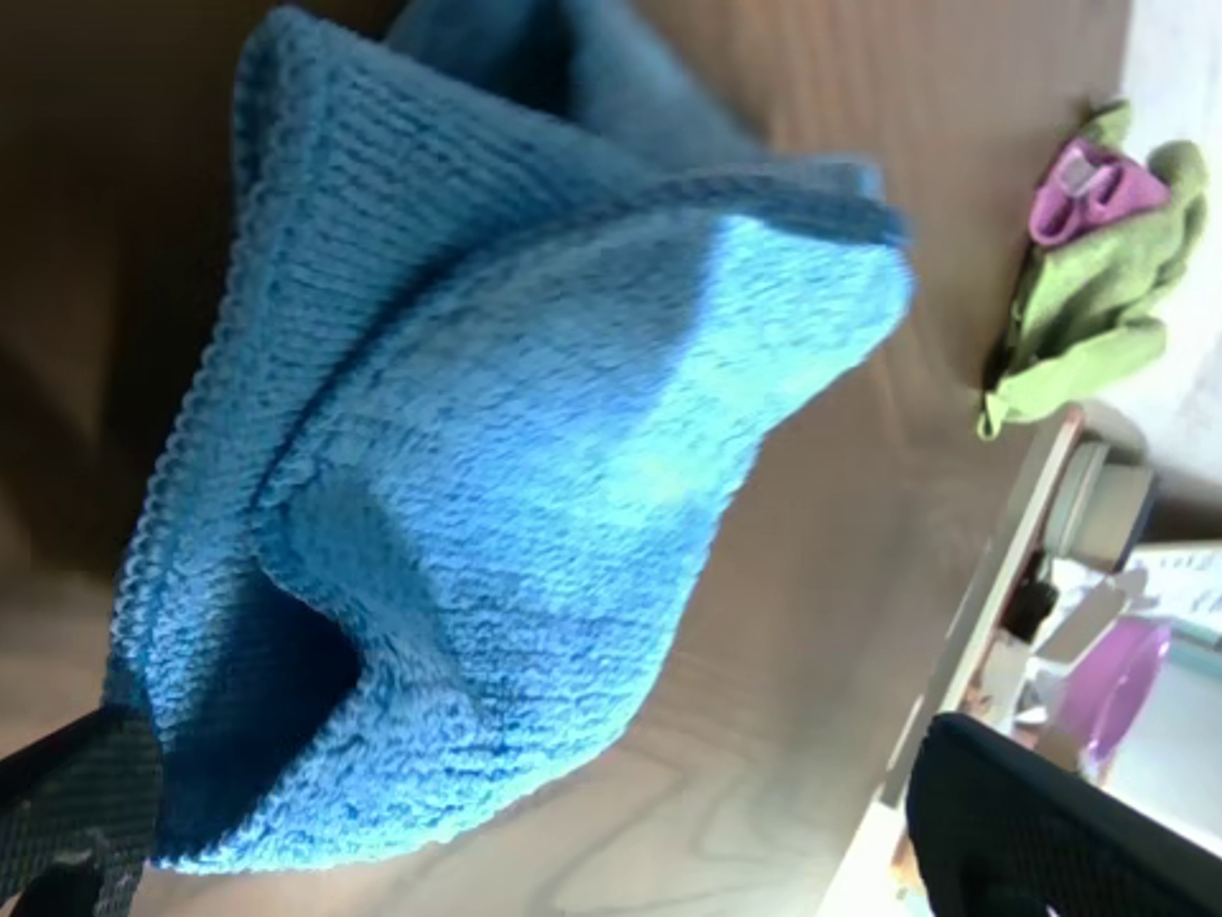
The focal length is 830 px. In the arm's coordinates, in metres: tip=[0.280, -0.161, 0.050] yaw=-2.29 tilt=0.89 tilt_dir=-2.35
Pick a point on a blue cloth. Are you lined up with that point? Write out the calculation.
Blue cloth: pixel (538, 314)
Where the gripper would land if lowered straight down: (396, 673)
Error right in the image ≈ 0.032 m
Error up in the image ≈ 0.039 m
Image right, in the arm's axes = (cos(yaw), sin(yaw)) = (cos(-2.29), sin(-2.29)) = (-0.659, -0.752)
Image up, in the arm's axes = (-sin(yaw), cos(yaw)) = (0.752, -0.659)
Move = error right × image right + error up × image up = 0.032 × (-0.659, -0.752) + 0.039 × (0.752, -0.659) = (0.008, -0.050) m
New position = tip + move = (0.280, -0.161) + (0.008, -0.050) = (0.288, -0.211) m
Distance to move = √(0.008² + (-0.050)²) = 0.051 m
Lined up (within 0.02 m)? 0.051 ≥ 0.02, so no
